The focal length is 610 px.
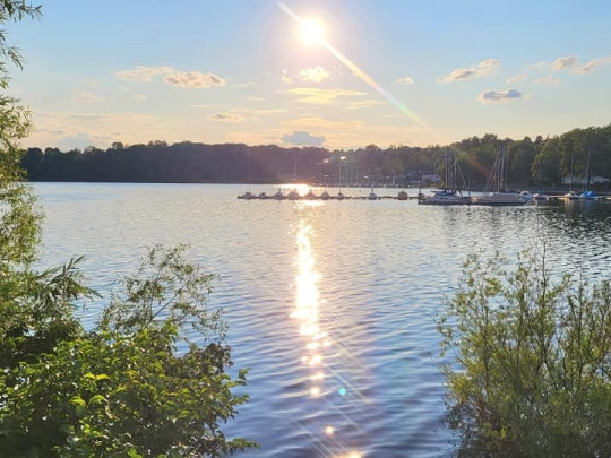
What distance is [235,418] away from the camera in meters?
17.4

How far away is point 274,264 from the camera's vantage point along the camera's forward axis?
4784cm

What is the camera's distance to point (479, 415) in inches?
566

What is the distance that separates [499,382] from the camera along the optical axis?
12999 millimetres

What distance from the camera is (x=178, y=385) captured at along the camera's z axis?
1107cm

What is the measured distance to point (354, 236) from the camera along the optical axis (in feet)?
231

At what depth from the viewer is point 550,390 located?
1189 centimetres

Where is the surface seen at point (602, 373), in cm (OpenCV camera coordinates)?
(616, 300, 1239)

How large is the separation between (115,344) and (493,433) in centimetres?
771

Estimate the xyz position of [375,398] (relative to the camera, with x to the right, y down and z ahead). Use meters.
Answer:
(2.18, 5.30, 18.93)

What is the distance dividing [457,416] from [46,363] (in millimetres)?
10600

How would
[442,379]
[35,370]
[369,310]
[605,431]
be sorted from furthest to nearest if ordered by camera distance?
[369,310], [442,379], [605,431], [35,370]

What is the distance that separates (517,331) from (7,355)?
36.1ft

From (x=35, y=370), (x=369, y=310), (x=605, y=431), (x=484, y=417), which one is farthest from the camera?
(x=369, y=310)

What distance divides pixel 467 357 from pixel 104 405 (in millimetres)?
8832

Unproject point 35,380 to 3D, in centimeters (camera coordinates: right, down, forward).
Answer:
(-410, 231, 940)

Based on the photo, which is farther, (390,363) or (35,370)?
(390,363)

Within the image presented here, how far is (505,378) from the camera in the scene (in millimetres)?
12748

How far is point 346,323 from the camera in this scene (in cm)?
2857

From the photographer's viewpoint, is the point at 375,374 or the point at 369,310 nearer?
the point at 375,374

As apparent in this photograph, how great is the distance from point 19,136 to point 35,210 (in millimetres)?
5584

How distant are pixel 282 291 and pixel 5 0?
26.7 metres

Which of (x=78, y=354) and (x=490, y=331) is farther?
(x=490, y=331)
